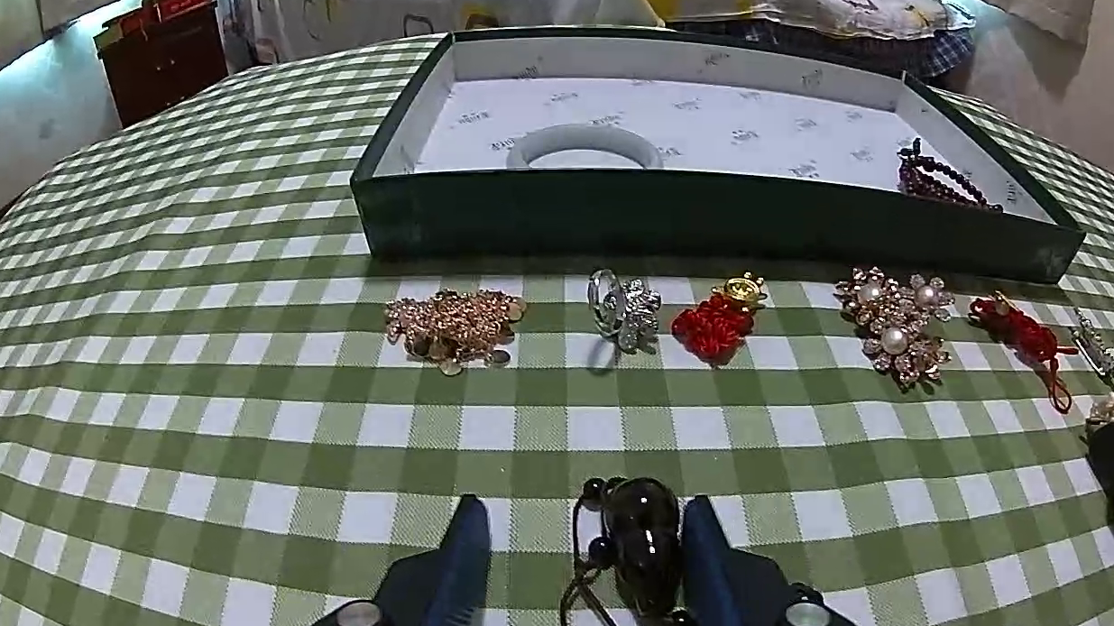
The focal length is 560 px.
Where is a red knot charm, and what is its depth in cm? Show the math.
Location: (718, 325)
Edges: (709, 294), (743, 343)
Size in the image = √((743 - 709)² + (343 - 294)²) = 60 px
Real size ≈ 1.8 cm
Depth = focal length · real size / size in the image = 560 · 1.8 / 60 = 16.8 cm
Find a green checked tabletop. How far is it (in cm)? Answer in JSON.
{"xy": [136, 442], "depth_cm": 13.5}
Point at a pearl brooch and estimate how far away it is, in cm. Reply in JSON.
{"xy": [898, 325], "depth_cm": 16.6}
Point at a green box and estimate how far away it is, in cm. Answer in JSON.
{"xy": [677, 221], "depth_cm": 18.7}
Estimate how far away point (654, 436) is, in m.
0.15
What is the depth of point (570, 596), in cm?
11.7
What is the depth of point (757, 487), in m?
0.14
